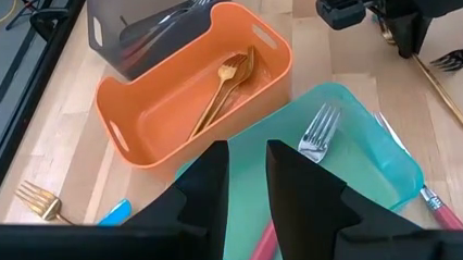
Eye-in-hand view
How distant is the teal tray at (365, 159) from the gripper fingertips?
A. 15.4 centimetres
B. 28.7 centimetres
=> B.
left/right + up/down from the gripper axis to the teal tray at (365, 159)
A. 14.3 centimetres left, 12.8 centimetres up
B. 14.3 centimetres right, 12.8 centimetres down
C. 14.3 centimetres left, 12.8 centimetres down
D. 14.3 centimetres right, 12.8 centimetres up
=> B.
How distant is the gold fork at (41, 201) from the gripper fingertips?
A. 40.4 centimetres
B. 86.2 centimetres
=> A.
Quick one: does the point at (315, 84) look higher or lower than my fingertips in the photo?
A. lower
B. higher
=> B.
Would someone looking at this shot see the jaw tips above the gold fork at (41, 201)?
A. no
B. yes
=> B.
